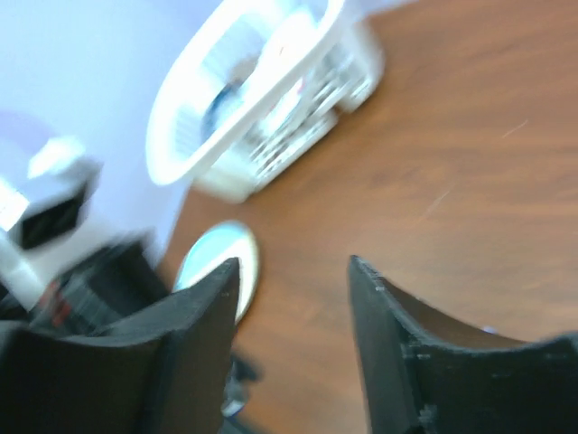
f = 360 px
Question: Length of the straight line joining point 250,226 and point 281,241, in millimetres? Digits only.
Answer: 87

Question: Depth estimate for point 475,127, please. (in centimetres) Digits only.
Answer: 44.4

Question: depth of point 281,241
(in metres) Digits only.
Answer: 0.578

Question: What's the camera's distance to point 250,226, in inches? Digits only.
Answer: 25.1

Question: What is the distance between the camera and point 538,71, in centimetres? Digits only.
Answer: 42.0

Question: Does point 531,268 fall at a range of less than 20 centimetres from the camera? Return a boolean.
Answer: False

